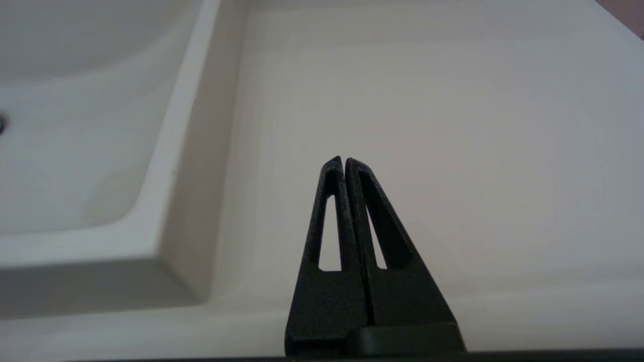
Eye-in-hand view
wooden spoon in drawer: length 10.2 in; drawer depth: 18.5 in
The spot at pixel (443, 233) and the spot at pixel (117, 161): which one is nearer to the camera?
the spot at pixel (443, 233)
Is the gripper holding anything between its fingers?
No, nothing.
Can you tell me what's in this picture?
A black two-fingered gripper points over a bare white surface, with a raised white basin-like shape on the left.
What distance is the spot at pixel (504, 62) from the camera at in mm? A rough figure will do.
452 mm
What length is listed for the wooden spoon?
The wooden spoon's length is listed as 10.2 in.
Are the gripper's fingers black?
Yes, they're black.
